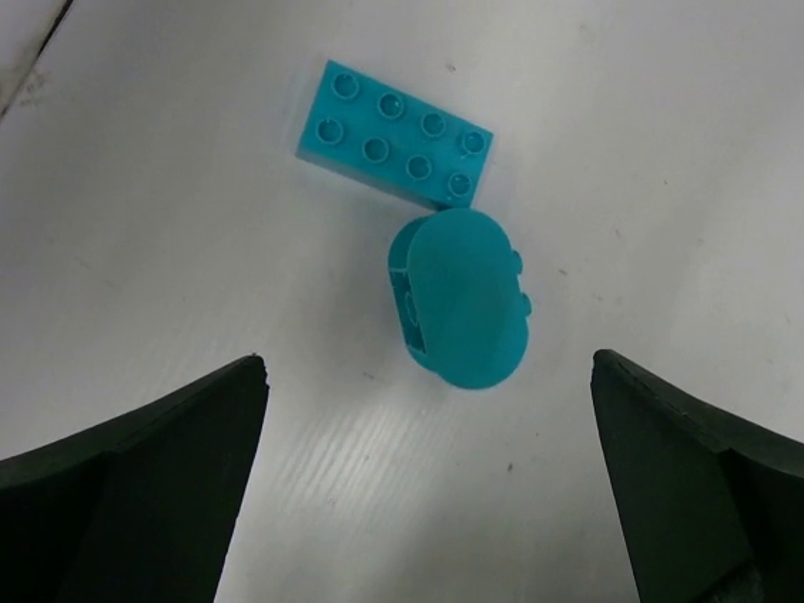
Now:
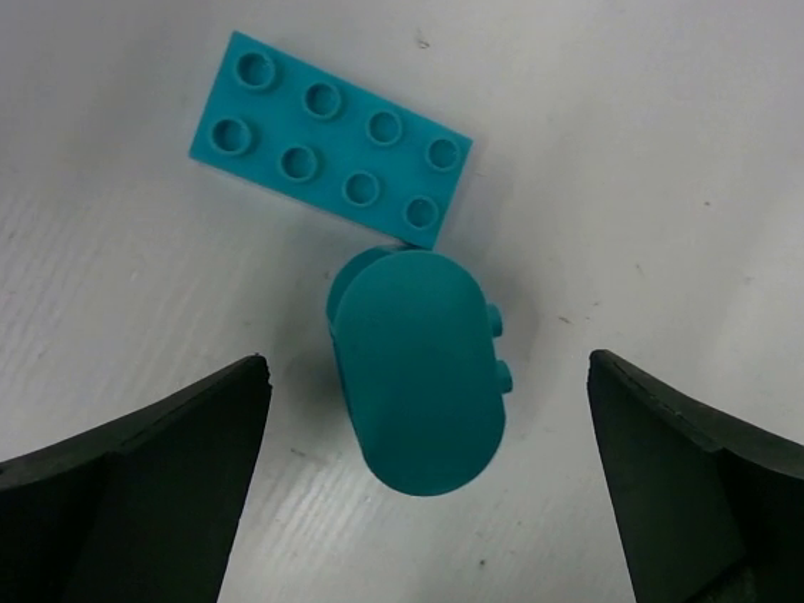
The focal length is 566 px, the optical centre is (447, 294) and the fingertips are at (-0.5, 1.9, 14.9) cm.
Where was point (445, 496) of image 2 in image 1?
[482, 396]
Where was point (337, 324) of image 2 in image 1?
[407, 261]
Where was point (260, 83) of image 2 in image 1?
[349, 94]
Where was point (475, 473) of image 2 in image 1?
[506, 375]
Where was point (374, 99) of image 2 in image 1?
[425, 105]
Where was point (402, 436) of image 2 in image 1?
[455, 344]
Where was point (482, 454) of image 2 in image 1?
[511, 360]
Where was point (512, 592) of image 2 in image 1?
[534, 492]
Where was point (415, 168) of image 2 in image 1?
[455, 153]
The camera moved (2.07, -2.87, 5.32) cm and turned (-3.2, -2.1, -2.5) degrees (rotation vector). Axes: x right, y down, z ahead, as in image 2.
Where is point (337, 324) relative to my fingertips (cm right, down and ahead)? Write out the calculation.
In image 1: (407, 261)
Lens distortion: small
Without the rotation = (407, 261) rotated by (3.2, 2.1, 2.5) degrees = (430, 228)
Disparity in y = 228 - 324 = -96 px
Pixels from centre = 228 - 294 = -66 px
Depth = (focal length * move down - pixels from centre * move ahead) / disparity = (566 * (-2.87) - (-66) * 5.32) / (-96) = (-1624.42 - (-351.12)) / (-96) = -1273.3 / (-96) = 13.3 cm
Right of the camera = (x - centre x) * depth / focal length = (337 - 447) * 13.3 / 566 = -2.6 cm
Down from the camera = (y - centre y) * depth / focal length = (324 - 294) * 13.3 / 566 = 0.7 cm
From the fingertips = (right, down, depth) - fingertips = (-2.6, 0.7, 13.3) - (-0.5, 1.9, 14.9) = (-2.1, -1.2, -1.6) cm
Between the fingers? no
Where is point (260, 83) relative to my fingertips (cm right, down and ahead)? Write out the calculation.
In image 1: (349, 94)
Lens distortion: small
Without the rotation = (349, 94) rotated by (3.2, 2.1, 2.5) degrees = (378, 55)
Disparity in x = 378 - 260 = 118 px
Pixels from centre = 378 - 447 = -69 px
Depth = (focal length * move right - pixels from centre * move ahead) / disparity = (566 * 2.07 - (-69) * 5.32) / 118 = (1171.62 - (-367.08)) / 118 = 1538.7 / 118 = 13.0 cm
Right of the camera = (x - centre x) * depth / focal length = (260 - 447) * 13.0 / 566 = -4.3 cm
Down from the camera = (y - centre y) * depth / focal length = (83 - 294) * 13.0 / 566 = -4.8 cm
From the fingertips = (right, down, depth) - fingertips = (-4.3, -4.8, 13.0) - (-0.5, 1.9, 14.9) = (-3.8, -6.7, -1.9) cm
Between the fingers? no
